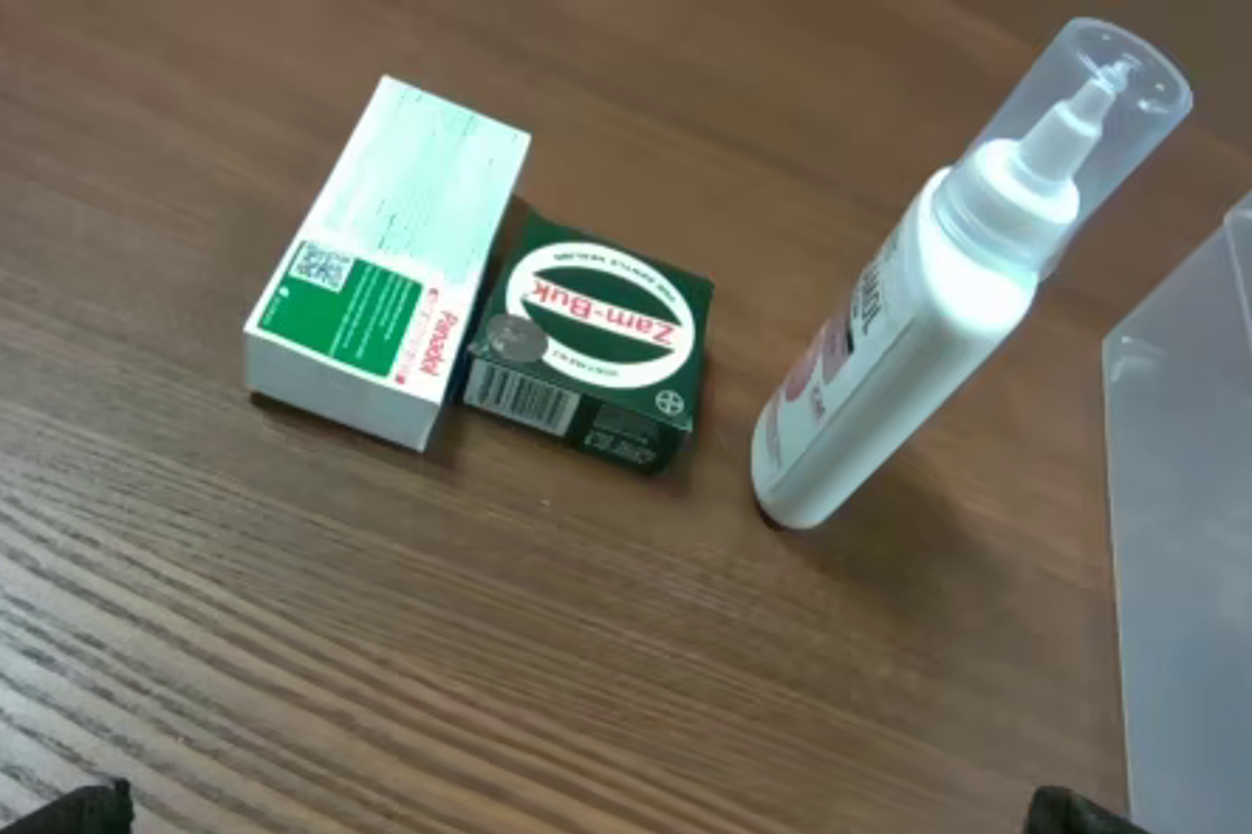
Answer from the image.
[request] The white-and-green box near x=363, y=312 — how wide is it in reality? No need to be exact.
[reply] 48 millimetres
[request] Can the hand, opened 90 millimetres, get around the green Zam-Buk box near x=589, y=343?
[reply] Yes
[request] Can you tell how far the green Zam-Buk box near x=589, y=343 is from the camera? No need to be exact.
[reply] 256 millimetres
